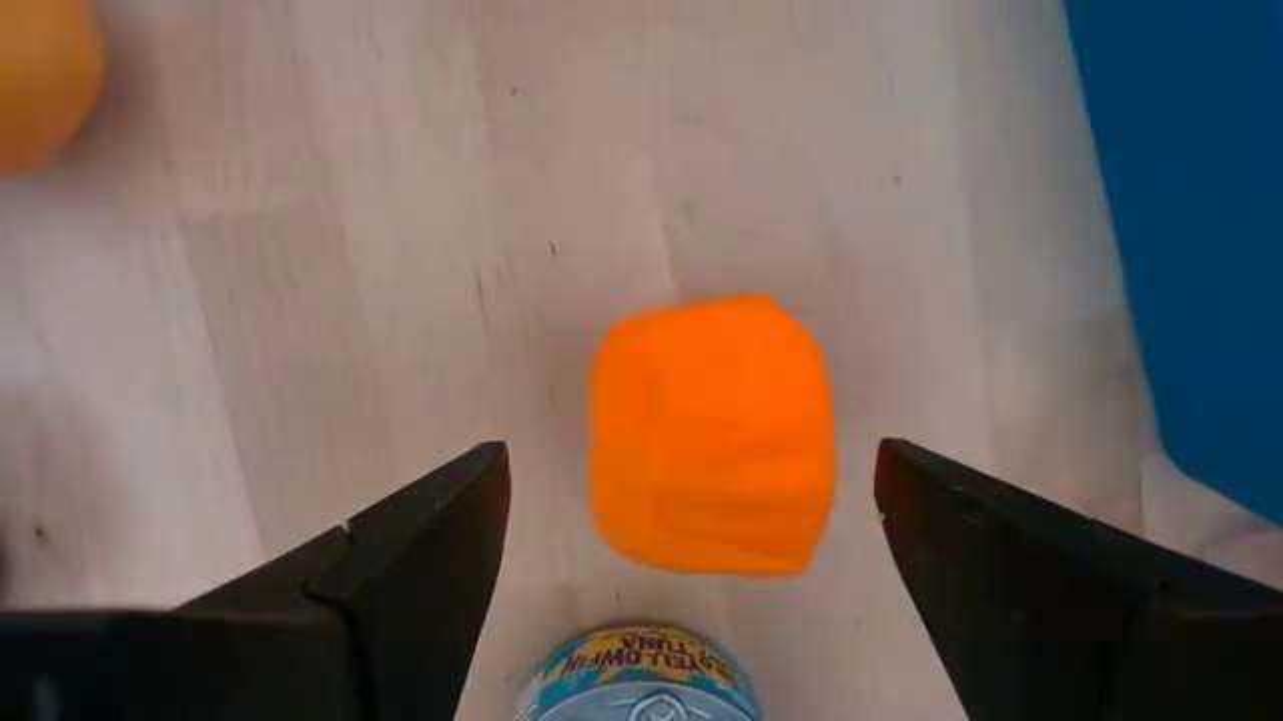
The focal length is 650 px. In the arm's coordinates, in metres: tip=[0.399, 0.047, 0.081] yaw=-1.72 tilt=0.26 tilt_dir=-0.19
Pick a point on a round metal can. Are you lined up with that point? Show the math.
Round metal can: pixel (638, 671)
Spot straight below the gripper: (683, 422)
Gap right in the picture ~ -0.008 m
Gap up in the picture ~ -0.079 m
Picture right, in the arm's axes = (cos(yaw), sin(yaw)) = (cos(-1.72), sin(-1.72)) = (-0.149, -0.989)
Picture up, in the arm's axes = (-sin(yaw), cos(yaw)) = (0.989, -0.149)
Move = gap right * picture right + gap up * picture up = -0.008 * (-0.149, -0.989) + (-0.079) * (0.989, -0.149) = (-0.077, 0.020) m
Goal = tip + move = (0.399, 0.047) + (-0.077, 0.020) = (0.322, 0.067) m
Length of the move = sqrt((-0.077)**2 + 0.020**2) = 0.080 m
Lined up (within 0.02 m)? 0.080 >= 0.02, so no
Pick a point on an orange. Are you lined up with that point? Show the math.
Orange: pixel (714, 457)
Spot straight below the gripper: (683, 422)
Gap right in the picture ~ 0.007 m
Gap up in the picture ~ -0.007 m
Picture right, in the arm's axes = (cos(yaw), sin(yaw)) = (cos(-1.72), sin(-1.72)) = (-0.149, -0.989)
Picture up, in the arm's axes = (-sin(yaw), cos(yaw)) = (0.989, -0.149)
Move = gap right * picture right + gap up * picture up = 0.007 * (-0.149, -0.989) + (-0.007) * (0.989, -0.149) = (-0.008, -0.006) m
Goal = tip + move = (0.399, 0.047) + (-0.008, -0.006) = (0.391, 0.041) m
Length of the move = sqrt((-0.008)**2 + (-0.006)**2) = 0.010 m
Lined up (within 0.02 m)? 0.010 < 0.02, so yes
